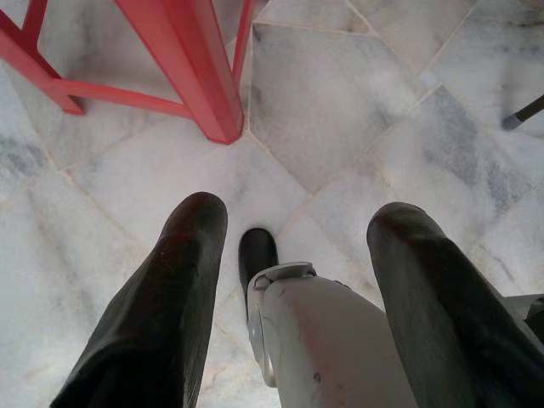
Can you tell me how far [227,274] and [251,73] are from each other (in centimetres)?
38.1

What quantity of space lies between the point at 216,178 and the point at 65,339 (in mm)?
400

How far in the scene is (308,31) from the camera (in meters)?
0.668

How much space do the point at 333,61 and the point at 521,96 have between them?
1.247ft

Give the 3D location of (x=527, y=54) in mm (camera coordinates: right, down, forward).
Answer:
(504, -298, 684)

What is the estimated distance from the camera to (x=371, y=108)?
66.7 cm

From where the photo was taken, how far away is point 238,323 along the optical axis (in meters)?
0.634

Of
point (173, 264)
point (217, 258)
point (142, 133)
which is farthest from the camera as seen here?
point (142, 133)

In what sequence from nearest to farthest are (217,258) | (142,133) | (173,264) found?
(173,264), (217,258), (142,133)

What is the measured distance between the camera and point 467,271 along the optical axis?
68 mm

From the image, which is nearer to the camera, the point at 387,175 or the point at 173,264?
the point at 173,264

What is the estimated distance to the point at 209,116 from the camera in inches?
20.32

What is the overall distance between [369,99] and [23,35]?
568 millimetres

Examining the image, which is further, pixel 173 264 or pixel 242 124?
pixel 242 124

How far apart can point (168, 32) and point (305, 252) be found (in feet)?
1.452

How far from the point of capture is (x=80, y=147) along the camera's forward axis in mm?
637

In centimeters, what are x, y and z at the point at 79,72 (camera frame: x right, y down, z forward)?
(-36.1, -24.5, 63.9)

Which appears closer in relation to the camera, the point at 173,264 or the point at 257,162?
the point at 173,264

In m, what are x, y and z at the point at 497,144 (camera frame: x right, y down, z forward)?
(0.439, -0.117, 0.674)

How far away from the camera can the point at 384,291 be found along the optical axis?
0.316 ft

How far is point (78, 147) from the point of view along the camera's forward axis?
0.637 m

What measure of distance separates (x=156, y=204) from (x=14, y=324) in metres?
0.333

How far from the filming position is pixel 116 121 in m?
0.641
